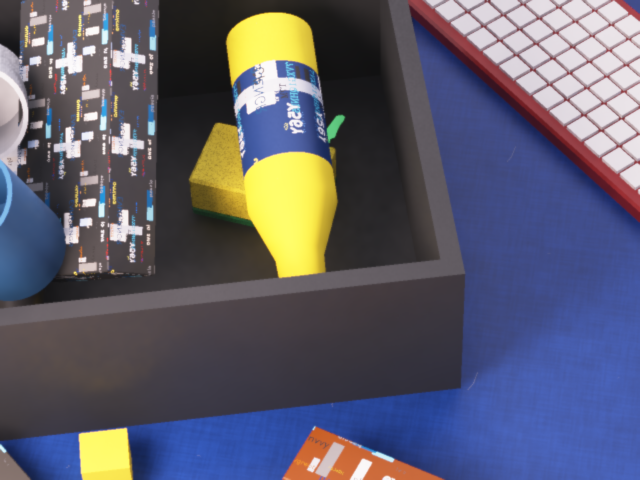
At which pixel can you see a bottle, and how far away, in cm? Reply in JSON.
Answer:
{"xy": [283, 139], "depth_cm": 139.3}

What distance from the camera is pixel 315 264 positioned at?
1.36 meters

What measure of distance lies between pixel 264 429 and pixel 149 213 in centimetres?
15.9

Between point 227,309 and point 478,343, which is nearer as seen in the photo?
point 227,309

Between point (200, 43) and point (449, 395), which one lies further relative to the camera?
point (200, 43)

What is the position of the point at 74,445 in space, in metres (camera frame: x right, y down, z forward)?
(-0.159, 0.133, 1.363)

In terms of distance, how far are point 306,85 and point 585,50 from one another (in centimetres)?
24.5

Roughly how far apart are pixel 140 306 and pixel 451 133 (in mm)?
340

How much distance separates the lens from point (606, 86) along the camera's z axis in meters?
1.53

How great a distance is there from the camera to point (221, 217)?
147.5 cm

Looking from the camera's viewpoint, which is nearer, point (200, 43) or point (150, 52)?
point (150, 52)

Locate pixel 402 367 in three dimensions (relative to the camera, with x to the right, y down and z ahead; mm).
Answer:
(53, 82, 1358)

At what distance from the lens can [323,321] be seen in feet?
4.30

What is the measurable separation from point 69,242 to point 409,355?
0.751ft

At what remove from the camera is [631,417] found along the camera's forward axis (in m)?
1.36

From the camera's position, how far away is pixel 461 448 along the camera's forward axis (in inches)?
53.28

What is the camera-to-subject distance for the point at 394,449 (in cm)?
135.4

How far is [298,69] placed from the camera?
1427 mm
